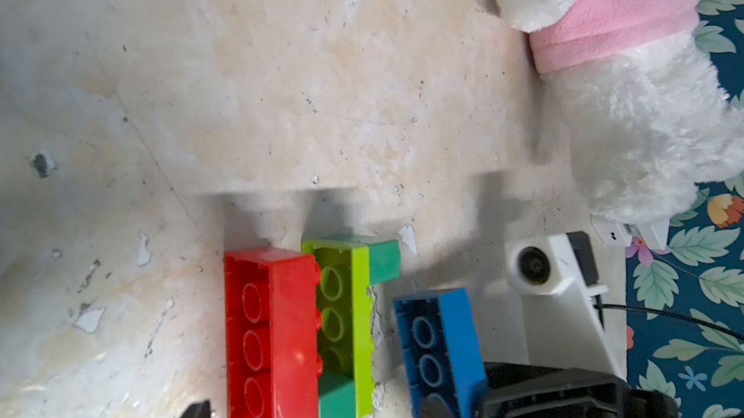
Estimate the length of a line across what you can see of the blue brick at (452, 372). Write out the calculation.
Physical size ≈ 3.7 cm
Edge pixels: (408, 381), (483, 367)
Apparent size = √((483 - 408)² + (381 - 367)²) = 76 px
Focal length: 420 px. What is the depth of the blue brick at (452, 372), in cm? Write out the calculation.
Depth = focal length · physical size / apparent size = 420 · 3.7 / 76 = 20.4 cm
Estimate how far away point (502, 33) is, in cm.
31.1
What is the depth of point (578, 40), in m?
0.297
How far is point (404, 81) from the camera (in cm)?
23.4
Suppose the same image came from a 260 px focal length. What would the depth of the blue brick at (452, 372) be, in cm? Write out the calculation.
Depth = focal length · physical size / apparent size = 260 · 3.7 / 76 = 12.7 cm
